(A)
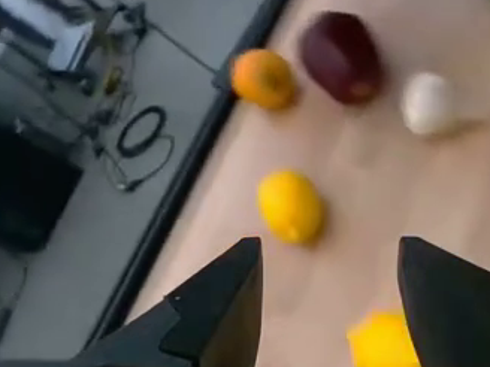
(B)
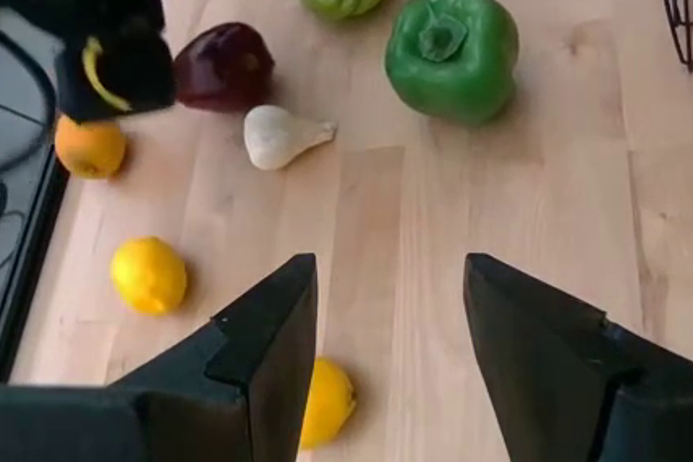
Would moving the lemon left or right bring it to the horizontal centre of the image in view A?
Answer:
Left
